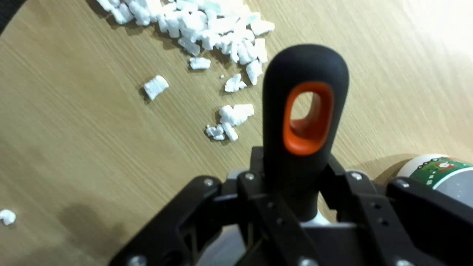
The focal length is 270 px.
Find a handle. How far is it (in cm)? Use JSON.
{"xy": [308, 68], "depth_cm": 10.0}
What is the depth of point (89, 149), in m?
0.40
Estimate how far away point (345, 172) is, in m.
0.13
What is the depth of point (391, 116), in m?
0.43
